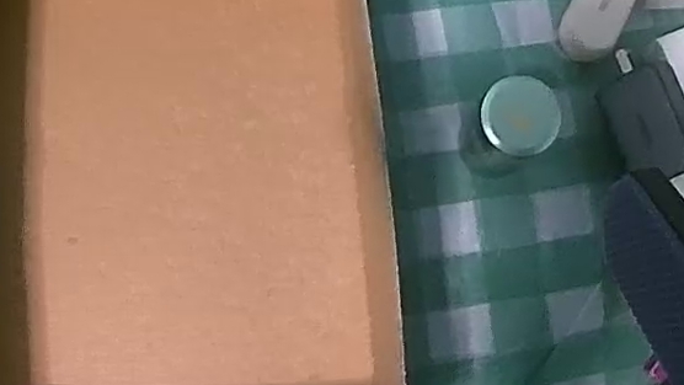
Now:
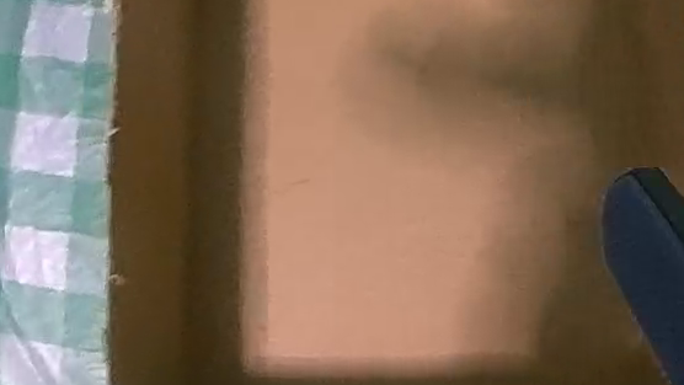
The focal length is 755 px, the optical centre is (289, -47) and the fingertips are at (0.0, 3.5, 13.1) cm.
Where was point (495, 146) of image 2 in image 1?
[234, 212]
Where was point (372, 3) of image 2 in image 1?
[132, 93]
